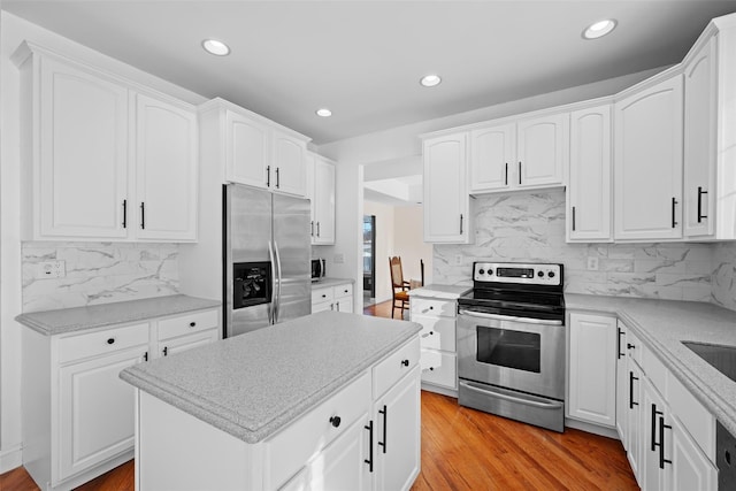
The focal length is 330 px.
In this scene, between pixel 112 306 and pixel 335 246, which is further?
pixel 335 246

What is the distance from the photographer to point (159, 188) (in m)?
2.38

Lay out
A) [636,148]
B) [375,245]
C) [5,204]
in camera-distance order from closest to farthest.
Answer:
[5,204], [636,148], [375,245]

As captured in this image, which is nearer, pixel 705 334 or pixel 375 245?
pixel 705 334

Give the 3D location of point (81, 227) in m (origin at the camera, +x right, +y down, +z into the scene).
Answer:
(-1.73, -0.11, 1.98)

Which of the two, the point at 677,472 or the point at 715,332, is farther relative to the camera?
the point at 715,332

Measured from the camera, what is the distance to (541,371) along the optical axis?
241cm

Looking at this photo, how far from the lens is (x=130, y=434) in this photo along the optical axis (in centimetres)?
197

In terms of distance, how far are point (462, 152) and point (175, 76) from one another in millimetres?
2470

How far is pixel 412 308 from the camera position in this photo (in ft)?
9.91

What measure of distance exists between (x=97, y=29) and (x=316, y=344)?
238cm

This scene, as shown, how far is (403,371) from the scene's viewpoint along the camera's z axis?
5.01 ft

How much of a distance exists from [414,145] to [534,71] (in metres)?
1.35

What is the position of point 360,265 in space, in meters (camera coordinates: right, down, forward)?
(-0.09, 0.24, 4.03)

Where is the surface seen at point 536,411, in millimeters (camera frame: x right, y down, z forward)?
(1242, 1221, 2414)

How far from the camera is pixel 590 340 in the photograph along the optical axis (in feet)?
7.39

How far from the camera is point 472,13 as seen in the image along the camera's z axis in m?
1.90

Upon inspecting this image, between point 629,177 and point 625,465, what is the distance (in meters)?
1.86

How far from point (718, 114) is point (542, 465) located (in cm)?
213

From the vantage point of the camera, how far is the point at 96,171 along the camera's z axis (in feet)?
6.70

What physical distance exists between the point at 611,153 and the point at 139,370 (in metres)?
3.05

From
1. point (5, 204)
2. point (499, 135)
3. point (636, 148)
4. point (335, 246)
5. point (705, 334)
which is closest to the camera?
point (705, 334)

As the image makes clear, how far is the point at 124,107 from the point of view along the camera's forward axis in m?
2.17
